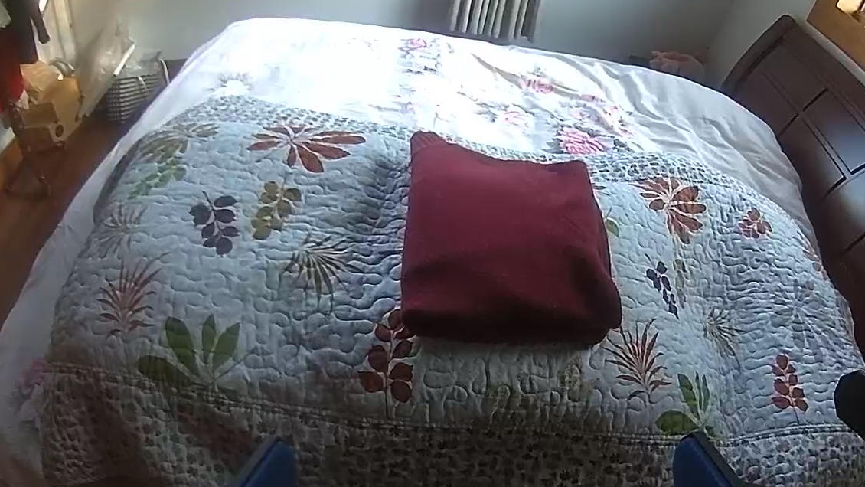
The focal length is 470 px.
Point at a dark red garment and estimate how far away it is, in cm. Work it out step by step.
Position in the image: (508, 241)
Edges: (403, 241), (611, 266)
Size in pixels = sqrt((611 - 403)^2 + (266 - 241)^2) = 209 px
True size ≈ 23.1 cm
Distance = focal length * true size / size in pixels = 470 * 23.1 / 209 = 51.9 cm
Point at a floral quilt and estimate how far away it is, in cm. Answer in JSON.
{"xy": [240, 272], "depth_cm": 49.8}
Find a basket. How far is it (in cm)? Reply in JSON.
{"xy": [133, 88], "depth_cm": 169.6}
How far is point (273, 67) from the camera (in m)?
1.19
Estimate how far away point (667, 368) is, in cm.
54.7
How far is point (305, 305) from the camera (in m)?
0.51
